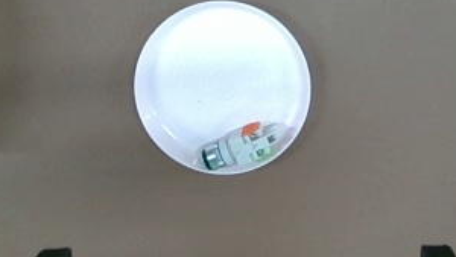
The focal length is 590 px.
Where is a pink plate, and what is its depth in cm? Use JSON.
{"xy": [196, 75], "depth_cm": 62.8}
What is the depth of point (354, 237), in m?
0.650
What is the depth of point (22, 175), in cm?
65.0
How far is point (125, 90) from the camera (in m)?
0.637
